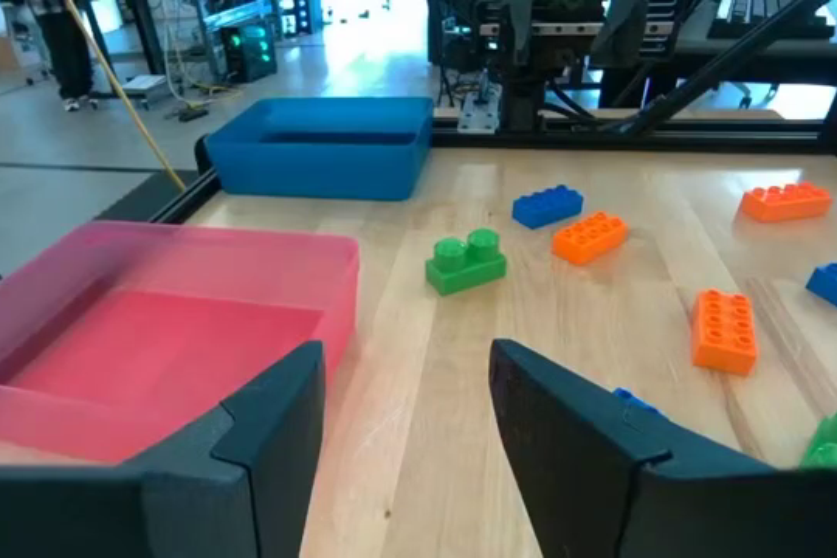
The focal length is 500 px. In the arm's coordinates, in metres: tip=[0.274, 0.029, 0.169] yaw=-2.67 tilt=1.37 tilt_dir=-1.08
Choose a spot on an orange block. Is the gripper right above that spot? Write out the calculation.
Orange block: pixel (724, 341)
Going straight down, the gripper lands: below the picture
Offset right in the picture: about 0.218 m
Offset up in the picture: about 0.177 m
Picture right, in the arm's axes = (cos(yaw), sin(yaw)) = (cos(-2.67), sin(-2.67)) = (-0.891, -0.454)
Picture up, in the arm's axes = (-sin(yaw), cos(yaw)) = (0.454, -0.891)
Move = offset right * picture right + offset up * picture up = 0.218 * (-0.891, -0.454) + 0.177 * (0.454, -0.891) = (-0.114, -0.257) m
Target = tip + move = (0.274, 0.029) + (-0.114, -0.257) = (0.160, -0.228) m
Distance to move = sqrt((-0.114)^2 + (-0.257)^2) = 0.281 m
Lined up (within 0.02 m)? 0.281 >= 0.02, so no
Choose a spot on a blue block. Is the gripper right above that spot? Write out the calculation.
Blue block: pixel (549, 206)
Going straight down, the gripper lands: below the picture
Offset right in the picture: about 0.164 m
Offset up in the picture: about 0.380 m
Picture right, in the arm's axes = (cos(yaw), sin(yaw)) = (cos(-2.67), sin(-2.67)) = (-0.891, -0.454)
Picture up, in the arm's axes = (-sin(yaw), cos(yaw)) = (0.454, -0.891)
Move = offset right * picture right + offset up * picture up = 0.164 * (-0.891, -0.454) + 0.380 * (0.454, -0.891) = (0.026, -0.413) m
Target = tip + move = (0.274, 0.029) + (0.026, -0.413) = (0.300, -0.384) m
Distance to move = sqrt(0.026^2 + (-0.413)^2) = 0.414 m
Lined up (within 0.02 m)? 0.414 >= 0.02, so no
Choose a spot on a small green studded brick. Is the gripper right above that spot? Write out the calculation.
Small green studded brick: pixel (467, 265)
Going straight down, the gripper lands: below the picture
Offset right in the picture: about 0.067 m
Offset up in the picture: about 0.286 m
Picture right, in the arm's axes = (cos(yaw), sin(yaw)) = (cos(-2.67), sin(-2.67)) = (-0.891, -0.454)
Picture up, in the arm's axes = (-sin(yaw), cos(yaw)) = (0.454, -0.891)
Move = offset right * picture right + offset up * picture up = 0.067 * (-0.891, -0.454) + 0.286 * (0.454, -0.891) = (0.070, -0.285) m
Target = tip + move = (0.274, 0.029) + (0.070, -0.285) = (0.344, -0.256) m
Distance to move = sqrt(0.070^2 + (-0.285)^2) = 0.293 m
Lined up (within 0.02 m)? 0.293 >= 0.02, so no
